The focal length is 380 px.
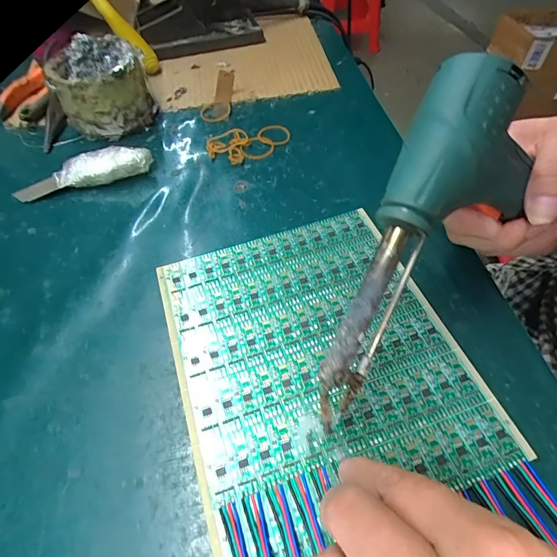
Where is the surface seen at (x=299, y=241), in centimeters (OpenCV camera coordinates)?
(1.6, -2.8, 28.5)

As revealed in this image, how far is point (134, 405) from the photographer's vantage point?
21.9 cm

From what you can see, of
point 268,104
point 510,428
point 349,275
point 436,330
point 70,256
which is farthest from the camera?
point 268,104

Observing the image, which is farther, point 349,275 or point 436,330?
point 349,275

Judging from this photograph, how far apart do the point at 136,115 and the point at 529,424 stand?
0.402 metres

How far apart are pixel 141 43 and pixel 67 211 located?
226 mm

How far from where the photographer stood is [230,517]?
7.18 inches

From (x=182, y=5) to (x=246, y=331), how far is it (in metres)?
0.410

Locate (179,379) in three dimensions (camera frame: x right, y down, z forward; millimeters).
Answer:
(-59, 60, 225)

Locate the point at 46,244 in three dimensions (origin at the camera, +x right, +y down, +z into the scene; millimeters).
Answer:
(-182, -27, 295)

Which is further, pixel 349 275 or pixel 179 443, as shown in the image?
pixel 349 275

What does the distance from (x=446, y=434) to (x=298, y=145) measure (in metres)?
0.269

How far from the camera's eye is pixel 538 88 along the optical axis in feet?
5.031

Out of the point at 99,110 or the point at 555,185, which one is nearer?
the point at 555,185

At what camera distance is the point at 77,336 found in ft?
0.806

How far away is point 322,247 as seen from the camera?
280 mm

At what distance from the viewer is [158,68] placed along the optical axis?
0.448m

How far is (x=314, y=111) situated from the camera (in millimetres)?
391

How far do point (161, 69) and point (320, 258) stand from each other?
33.9 centimetres

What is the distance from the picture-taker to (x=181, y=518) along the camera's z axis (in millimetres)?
185

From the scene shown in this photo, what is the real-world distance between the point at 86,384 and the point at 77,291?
72 mm

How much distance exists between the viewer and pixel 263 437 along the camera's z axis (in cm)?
20.4

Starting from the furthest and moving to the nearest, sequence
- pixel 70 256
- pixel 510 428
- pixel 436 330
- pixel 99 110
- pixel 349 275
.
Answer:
1. pixel 99 110
2. pixel 70 256
3. pixel 349 275
4. pixel 436 330
5. pixel 510 428
